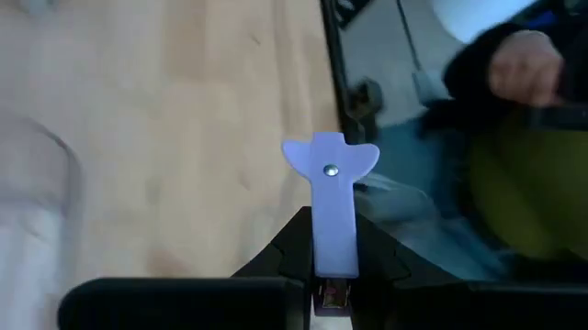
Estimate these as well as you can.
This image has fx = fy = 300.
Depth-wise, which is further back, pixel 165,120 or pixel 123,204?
pixel 165,120
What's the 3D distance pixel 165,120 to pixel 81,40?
103 millimetres
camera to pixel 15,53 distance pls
242 millimetres
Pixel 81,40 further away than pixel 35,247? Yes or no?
yes
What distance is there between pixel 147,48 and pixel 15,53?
104 millimetres
